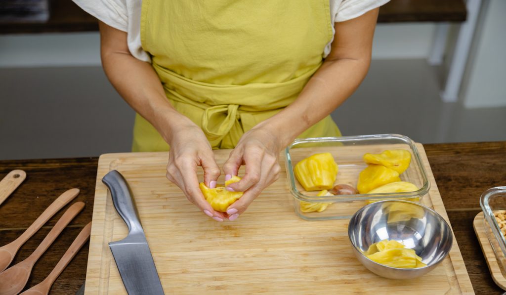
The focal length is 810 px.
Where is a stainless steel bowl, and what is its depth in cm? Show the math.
Location: (401, 231)
Endpoints: (348, 227), (451, 242)
Size in pixels = √((451 - 348)² + (242 - 227)²) = 104 px
Physical size ≈ 14.7 cm
Depth = focal length × physical size / size in pixels = 810 × 14.7 / 104 = 114.5 cm
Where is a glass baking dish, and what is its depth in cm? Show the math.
Location: (352, 171)
Endpoints: (288, 178), (422, 164)
Size in pixels = √((422 - 288)² + (178 - 164)²) = 135 px
Physical size ≈ 21.4 cm
Depth = focal length × physical size / size in pixels = 810 × 21.4 / 135 = 128.4 cm
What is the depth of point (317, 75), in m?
1.36
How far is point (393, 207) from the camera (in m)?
1.16
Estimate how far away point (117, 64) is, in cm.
137.0
